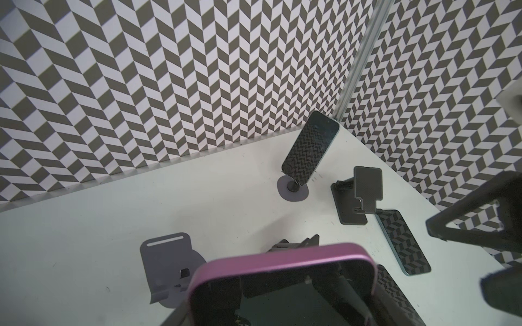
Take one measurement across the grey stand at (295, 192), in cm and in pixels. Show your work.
True span: about 8.4 cm
Edge pixels: (277, 183), (306, 197)
Span in the image = sqrt((306 - 277)^2 + (197 - 183)^2) = 32 px
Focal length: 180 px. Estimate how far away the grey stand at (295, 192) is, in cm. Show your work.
Distance = focal length * true span / span in the image = 180 * 8.4 / 32 = 47.2 cm
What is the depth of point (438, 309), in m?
0.358
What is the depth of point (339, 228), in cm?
43.3
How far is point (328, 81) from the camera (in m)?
0.636
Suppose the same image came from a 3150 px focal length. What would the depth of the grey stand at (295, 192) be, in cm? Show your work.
Distance = focal length * true span / span in the image = 3150 * 8.4 / 32 = 826.9 cm
